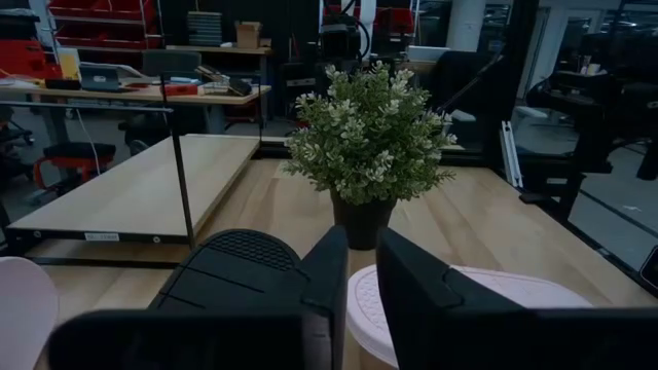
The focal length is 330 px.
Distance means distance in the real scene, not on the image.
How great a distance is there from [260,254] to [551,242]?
1.398 ft

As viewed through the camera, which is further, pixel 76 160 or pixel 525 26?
pixel 76 160

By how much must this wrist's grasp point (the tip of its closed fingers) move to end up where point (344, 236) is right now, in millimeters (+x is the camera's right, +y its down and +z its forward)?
(-6, -5, -11)

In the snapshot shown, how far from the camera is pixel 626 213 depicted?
2642 mm

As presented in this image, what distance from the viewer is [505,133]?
710 millimetres

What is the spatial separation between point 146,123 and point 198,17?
64.46 inches

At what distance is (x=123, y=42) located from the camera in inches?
139.31

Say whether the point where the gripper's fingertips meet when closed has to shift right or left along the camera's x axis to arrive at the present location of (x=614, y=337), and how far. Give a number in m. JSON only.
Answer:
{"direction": "right", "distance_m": 0.020}

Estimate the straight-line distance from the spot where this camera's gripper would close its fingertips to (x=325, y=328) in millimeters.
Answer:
56

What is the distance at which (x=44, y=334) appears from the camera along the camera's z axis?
0.285 metres

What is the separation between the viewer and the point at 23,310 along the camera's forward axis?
268 millimetres

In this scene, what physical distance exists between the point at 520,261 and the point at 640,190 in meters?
3.748

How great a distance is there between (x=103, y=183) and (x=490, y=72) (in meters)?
0.733

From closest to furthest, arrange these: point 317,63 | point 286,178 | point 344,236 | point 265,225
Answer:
point 344,236, point 265,225, point 317,63, point 286,178

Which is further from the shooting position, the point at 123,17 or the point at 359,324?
the point at 123,17

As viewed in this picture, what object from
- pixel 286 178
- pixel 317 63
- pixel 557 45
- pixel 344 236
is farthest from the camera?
pixel 557 45

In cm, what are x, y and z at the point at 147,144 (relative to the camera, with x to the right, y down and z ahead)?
(-139.3, -33.2, 250.9)

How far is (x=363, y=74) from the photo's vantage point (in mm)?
382

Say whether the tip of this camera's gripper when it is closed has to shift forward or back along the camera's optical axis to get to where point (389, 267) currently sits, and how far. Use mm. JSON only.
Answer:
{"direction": "back", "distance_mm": 22}

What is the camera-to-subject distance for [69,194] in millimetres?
434

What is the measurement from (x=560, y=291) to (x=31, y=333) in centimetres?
46.5

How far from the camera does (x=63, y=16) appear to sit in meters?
3.420

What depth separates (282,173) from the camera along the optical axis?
2.192 ft

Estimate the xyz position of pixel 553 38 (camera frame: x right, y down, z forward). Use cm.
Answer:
(216.9, -145.9, 320.9)

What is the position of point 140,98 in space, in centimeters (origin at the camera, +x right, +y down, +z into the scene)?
(-110.7, -52.2, 191.5)

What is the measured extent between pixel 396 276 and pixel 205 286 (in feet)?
0.657

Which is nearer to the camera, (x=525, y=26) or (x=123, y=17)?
(x=525, y=26)
